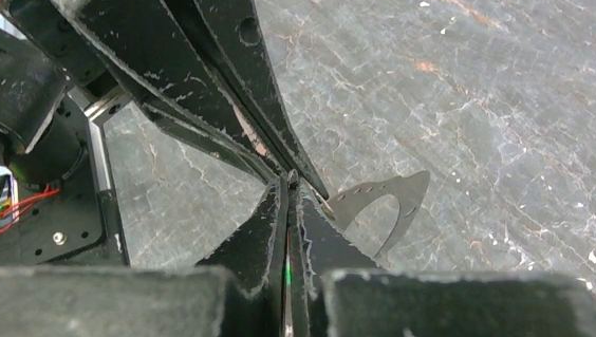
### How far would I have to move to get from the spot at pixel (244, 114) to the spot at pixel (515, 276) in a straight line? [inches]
4.9 in

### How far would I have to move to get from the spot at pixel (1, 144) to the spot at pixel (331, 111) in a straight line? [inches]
11.0 in

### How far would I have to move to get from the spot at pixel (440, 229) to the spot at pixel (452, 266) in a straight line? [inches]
1.2 in

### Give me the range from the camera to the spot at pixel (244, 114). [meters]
0.152 m

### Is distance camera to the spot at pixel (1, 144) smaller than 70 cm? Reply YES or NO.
YES

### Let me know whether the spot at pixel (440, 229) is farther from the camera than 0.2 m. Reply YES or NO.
YES

